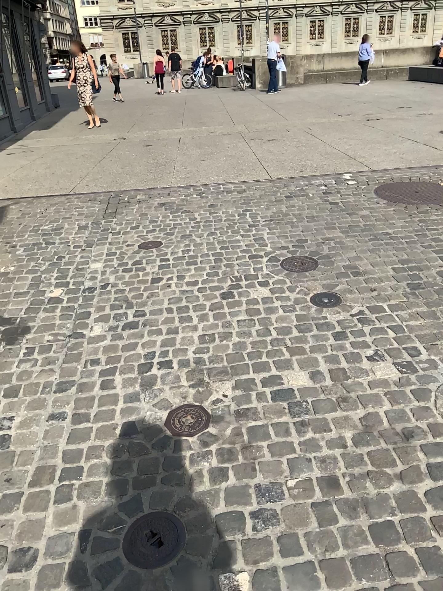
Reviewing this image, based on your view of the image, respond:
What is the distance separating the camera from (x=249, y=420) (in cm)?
209

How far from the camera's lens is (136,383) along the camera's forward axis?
2365 millimetres

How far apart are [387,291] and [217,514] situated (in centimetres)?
179

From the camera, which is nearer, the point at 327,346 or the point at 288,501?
the point at 288,501

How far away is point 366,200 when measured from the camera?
4.33 meters

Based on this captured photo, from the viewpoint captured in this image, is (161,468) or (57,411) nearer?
(161,468)

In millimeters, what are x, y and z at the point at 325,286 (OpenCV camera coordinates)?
(654, -17, 3066)

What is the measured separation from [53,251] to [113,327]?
1302mm

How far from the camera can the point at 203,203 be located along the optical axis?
4.64 metres

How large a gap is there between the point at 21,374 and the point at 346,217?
277cm

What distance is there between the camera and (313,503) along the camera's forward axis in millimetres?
1699

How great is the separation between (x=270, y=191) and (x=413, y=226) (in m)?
1.49

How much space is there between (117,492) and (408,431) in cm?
115

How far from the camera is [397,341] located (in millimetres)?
2492

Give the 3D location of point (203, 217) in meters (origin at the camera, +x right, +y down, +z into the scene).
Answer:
(-0.15, -0.63, 4.31)

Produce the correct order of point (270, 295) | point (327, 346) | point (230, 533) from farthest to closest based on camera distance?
point (270, 295)
point (327, 346)
point (230, 533)

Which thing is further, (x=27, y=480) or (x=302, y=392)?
(x=302, y=392)

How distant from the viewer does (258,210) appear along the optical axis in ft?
14.3

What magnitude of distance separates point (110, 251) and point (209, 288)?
1.03 metres

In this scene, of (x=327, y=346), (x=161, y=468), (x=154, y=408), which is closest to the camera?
(x=161, y=468)

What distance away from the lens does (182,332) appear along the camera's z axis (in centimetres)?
271

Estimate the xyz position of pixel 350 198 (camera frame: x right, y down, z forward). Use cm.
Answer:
(117, -81, 441)

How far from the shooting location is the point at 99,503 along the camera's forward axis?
177cm
